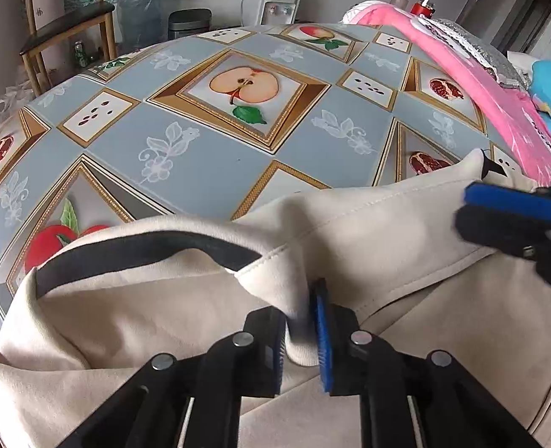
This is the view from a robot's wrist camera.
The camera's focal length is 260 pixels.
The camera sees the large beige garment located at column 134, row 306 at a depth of 11.0 cm.
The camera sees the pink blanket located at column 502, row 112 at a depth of 29.1 cm.
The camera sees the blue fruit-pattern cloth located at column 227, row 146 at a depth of 17.9 cm.
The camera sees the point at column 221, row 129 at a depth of 18.7 cm.
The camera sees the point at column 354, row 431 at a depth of 9.2 cm.
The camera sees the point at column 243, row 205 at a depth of 15.8 cm.
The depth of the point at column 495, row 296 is 13.5 cm.
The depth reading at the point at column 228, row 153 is 17.6 cm.
